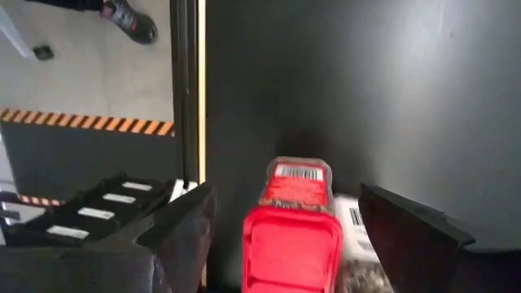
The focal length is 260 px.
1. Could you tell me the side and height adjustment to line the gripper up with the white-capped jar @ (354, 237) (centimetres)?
right 4.6cm and down 5.4cm
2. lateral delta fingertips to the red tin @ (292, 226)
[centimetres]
right 0.4cm
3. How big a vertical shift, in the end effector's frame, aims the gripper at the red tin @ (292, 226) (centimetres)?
down 2.4cm
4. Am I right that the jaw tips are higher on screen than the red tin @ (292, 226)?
yes
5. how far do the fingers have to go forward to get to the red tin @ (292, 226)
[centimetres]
0.9cm
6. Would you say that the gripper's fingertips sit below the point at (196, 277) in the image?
no
